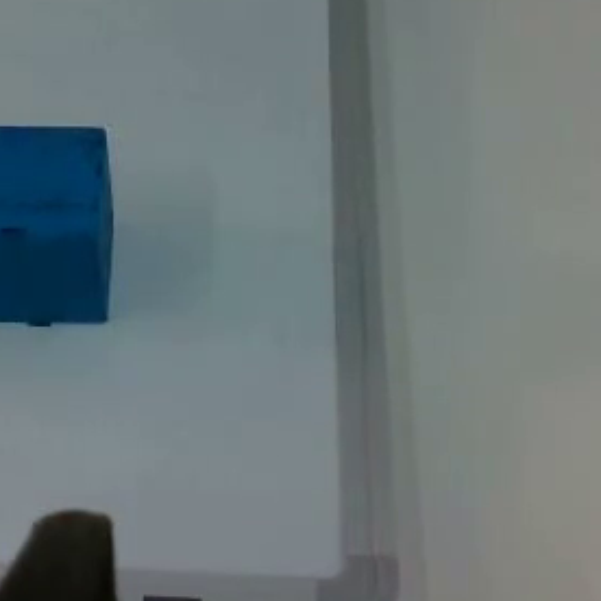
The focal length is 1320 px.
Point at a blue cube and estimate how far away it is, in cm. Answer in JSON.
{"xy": [33, 201], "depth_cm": 42.9}
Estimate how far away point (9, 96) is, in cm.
54.0
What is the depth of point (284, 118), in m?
0.53
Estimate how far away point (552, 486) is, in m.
0.42
